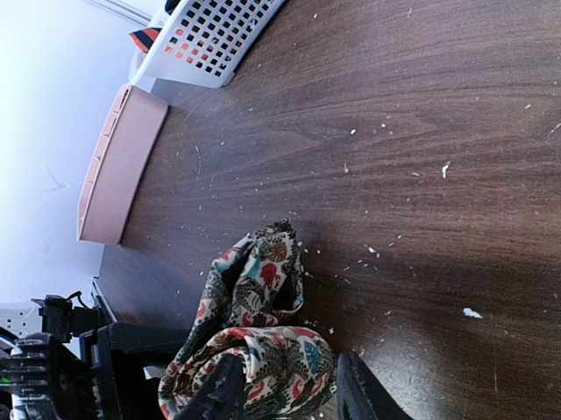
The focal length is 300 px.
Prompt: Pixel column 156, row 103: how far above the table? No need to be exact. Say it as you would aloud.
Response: one inch

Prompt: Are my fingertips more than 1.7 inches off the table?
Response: yes

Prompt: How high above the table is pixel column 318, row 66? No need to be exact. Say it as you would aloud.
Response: zero inches

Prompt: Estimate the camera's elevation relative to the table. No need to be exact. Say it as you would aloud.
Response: five inches

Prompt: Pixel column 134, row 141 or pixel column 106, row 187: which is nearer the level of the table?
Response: pixel column 134, row 141

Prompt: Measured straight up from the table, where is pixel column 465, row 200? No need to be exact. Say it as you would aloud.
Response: zero inches

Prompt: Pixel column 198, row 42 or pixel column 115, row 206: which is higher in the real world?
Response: pixel column 198, row 42

